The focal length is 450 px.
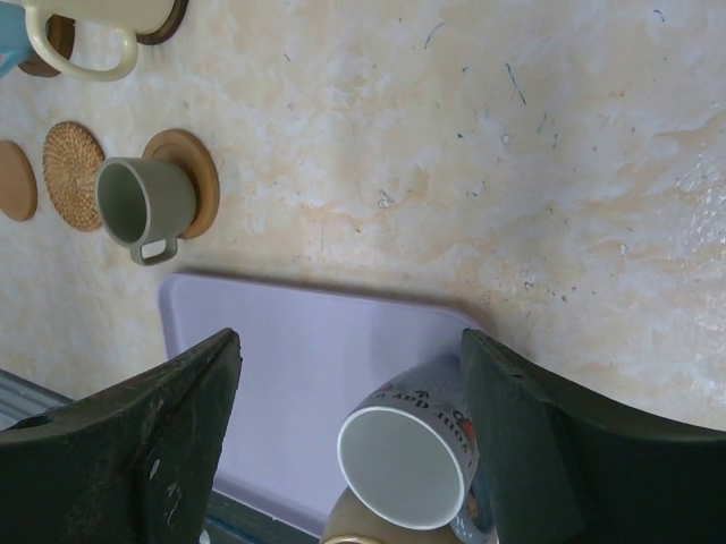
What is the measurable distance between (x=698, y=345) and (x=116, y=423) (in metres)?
0.257

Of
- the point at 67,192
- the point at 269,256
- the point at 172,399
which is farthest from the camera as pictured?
the point at 67,192

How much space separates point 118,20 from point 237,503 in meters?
0.429

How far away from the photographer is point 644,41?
20.3 cm

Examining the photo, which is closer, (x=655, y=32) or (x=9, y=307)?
(x=655, y=32)

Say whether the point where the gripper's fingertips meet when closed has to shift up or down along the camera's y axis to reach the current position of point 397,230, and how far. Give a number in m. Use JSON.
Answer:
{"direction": "up", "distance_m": 0.049}

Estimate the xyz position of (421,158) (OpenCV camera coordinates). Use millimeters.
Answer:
(35, -71, 268)

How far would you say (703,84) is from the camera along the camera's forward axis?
0.645ft

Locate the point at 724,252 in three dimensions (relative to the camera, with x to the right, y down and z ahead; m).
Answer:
(0.170, -0.011, 0.207)

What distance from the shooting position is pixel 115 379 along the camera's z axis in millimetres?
501

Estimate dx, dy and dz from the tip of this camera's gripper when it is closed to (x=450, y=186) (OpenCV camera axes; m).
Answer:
(0.056, -0.073, 0.114)

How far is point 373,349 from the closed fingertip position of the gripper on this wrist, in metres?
0.169

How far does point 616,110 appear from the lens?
0.704 feet

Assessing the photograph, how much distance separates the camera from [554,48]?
8.70 inches

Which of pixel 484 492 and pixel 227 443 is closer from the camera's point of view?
pixel 484 492

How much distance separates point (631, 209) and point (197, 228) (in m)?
0.307

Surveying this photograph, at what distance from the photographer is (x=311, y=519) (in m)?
0.389

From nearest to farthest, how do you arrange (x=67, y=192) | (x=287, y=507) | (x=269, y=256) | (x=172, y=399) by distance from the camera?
(x=172, y=399)
(x=269, y=256)
(x=287, y=507)
(x=67, y=192)

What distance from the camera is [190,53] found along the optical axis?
33.6 cm

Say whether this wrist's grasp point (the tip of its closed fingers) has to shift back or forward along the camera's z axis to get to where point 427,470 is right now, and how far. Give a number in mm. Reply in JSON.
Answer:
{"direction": "forward", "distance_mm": 61}

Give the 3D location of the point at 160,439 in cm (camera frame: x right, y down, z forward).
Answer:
(-4.0, 3.2, 8.7)

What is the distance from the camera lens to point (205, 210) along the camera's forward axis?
14.04 inches

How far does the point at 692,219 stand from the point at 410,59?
0.170m

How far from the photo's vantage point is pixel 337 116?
28.8 centimetres

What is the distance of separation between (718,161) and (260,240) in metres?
0.283

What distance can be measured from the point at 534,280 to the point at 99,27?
41.0cm

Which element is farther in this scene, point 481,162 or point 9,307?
point 9,307
